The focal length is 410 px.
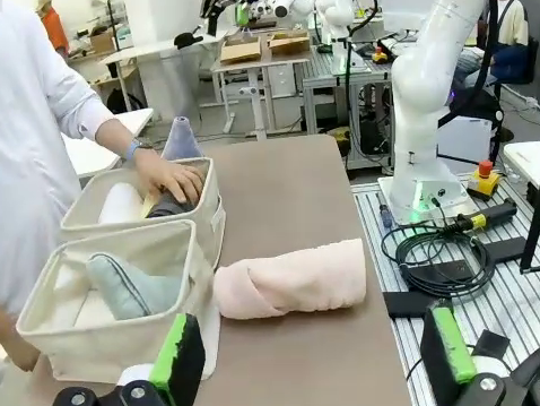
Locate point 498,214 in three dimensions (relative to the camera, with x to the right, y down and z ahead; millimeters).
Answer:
(586, 28, 938)

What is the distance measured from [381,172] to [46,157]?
2.41 m

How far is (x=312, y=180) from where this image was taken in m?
0.98

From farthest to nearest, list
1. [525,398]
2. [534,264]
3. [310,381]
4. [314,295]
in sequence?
[534,264] → [314,295] → [310,381] → [525,398]

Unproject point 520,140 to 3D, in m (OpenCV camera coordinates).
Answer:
(2.187, -0.560, 3.098)

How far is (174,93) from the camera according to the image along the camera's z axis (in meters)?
4.46

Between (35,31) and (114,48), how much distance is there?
12.906ft

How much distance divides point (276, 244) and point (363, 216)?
1.221ft

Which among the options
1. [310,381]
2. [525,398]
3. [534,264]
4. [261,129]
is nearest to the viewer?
[525,398]

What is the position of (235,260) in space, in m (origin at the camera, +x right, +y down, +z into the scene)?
(-0.066, 0.108, 0.765)

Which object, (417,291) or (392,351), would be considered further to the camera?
(417,291)

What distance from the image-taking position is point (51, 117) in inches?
31.59

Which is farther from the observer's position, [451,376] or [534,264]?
[534,264]

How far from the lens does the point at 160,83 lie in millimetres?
4328

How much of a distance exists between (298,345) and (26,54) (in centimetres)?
75.5

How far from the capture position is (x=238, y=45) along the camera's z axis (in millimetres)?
2588

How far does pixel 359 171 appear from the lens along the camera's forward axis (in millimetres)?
2862

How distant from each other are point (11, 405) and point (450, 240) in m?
1.87

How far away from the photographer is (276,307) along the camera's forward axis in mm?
606

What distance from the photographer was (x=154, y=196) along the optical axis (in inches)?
32.66

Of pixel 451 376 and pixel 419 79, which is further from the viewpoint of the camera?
pixel 419 79

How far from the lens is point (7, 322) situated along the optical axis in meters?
0.66

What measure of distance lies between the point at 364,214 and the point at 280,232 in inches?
13.94
